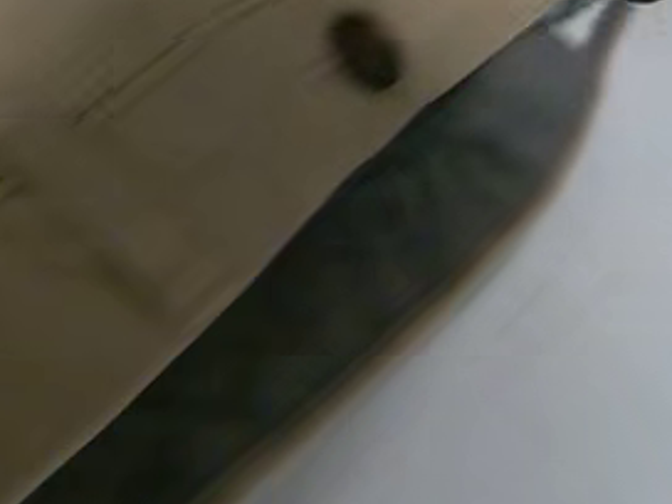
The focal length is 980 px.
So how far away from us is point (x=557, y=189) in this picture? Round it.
26 cm
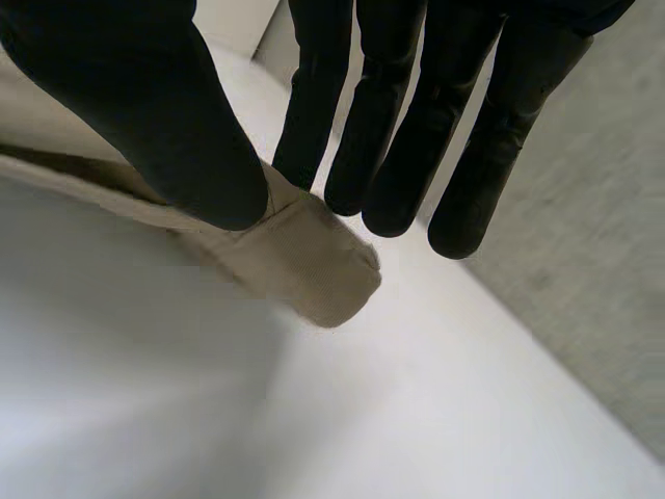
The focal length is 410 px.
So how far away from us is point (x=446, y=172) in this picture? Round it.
71 cm
